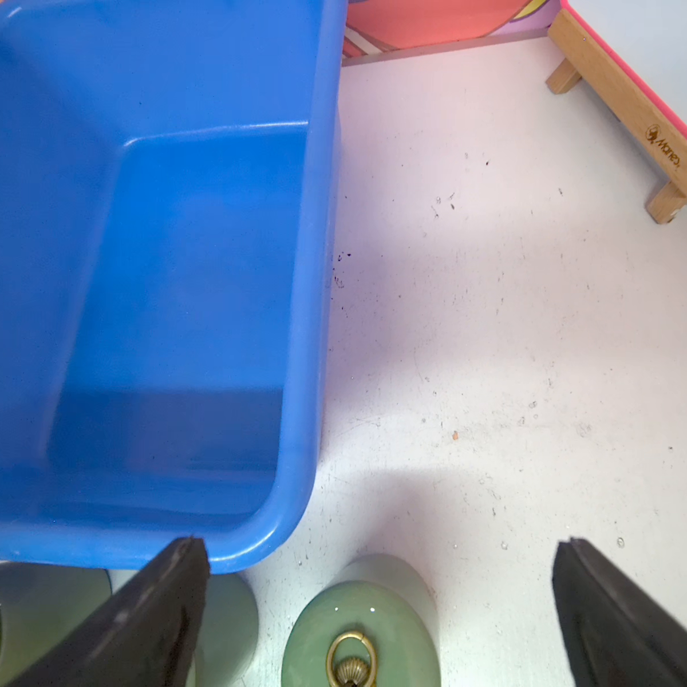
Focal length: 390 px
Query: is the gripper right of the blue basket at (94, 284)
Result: yep
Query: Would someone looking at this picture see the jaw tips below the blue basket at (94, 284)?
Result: yep
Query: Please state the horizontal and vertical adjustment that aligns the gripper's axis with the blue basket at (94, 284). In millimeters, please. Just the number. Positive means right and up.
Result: [-291, -33]
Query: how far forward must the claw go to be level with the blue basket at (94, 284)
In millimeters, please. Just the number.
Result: 297
